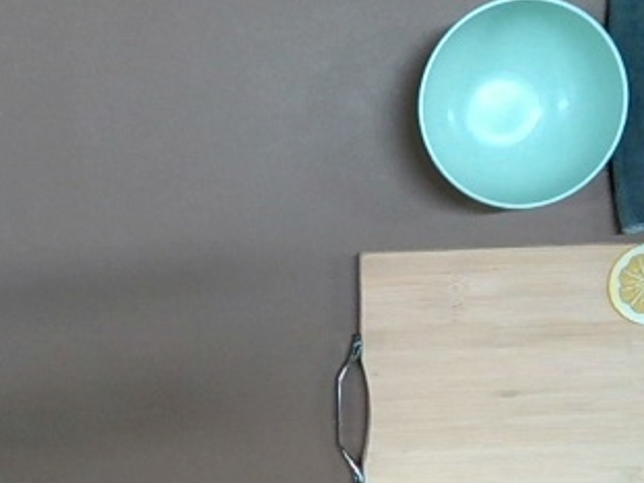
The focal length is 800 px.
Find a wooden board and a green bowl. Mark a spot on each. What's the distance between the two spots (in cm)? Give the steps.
Wooden board: pixel (531, 415), depth ≈ 58.5 cm
Green bowl: pixel (523, 91), depth ≈ 54.6 cm
Difference in the image plane ≈ 22.9 cm
Depth difference = 58.5 - 54.6 = 3.9 cm
Straight-line distance = sqrt(difference in the image plane^2 + depth difference^2) = sqrt(22.9^2 + 3.9^2) = 23.2 cm
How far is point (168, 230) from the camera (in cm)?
57.6
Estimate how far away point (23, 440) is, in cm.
60.6
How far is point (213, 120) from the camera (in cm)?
56.3
